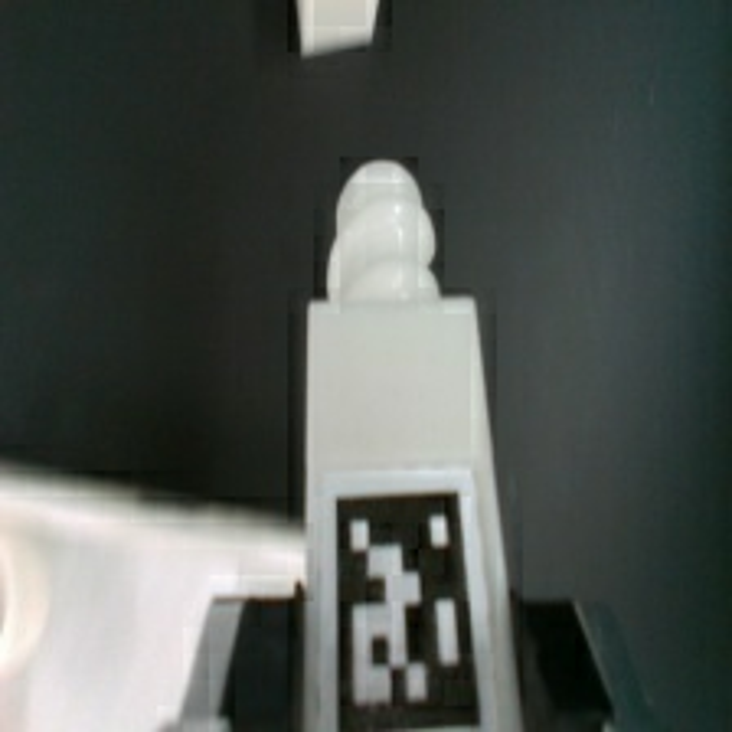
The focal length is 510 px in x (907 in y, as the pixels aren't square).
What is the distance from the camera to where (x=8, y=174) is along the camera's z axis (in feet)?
0.657

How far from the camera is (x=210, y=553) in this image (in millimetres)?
201

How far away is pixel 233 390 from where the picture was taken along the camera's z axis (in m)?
0.207

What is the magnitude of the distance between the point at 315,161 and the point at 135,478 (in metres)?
0.101

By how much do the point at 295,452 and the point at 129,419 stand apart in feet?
0.211

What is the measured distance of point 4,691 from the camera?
190 mm

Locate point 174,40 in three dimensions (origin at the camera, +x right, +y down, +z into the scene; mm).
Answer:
(-80, -73, 211)

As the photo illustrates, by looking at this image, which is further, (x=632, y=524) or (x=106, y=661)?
(x=632, y=524)

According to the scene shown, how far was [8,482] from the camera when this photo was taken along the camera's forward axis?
193mm

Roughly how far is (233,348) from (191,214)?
35mm

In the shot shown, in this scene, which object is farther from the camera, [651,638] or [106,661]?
[651,638]

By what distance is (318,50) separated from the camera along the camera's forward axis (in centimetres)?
22.0

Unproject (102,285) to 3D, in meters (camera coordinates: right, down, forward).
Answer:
(-0.105, -0.016, 0.203)

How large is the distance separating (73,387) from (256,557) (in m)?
0.079

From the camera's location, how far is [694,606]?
23.1 centimetres

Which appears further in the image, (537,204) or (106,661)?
(537,204)

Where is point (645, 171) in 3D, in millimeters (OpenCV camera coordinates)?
(126, -49, 239)

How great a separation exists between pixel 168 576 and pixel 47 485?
4.9cm

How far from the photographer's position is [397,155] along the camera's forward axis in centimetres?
22.2

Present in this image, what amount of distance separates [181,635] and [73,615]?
1.55 inches

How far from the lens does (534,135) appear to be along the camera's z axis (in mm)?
231
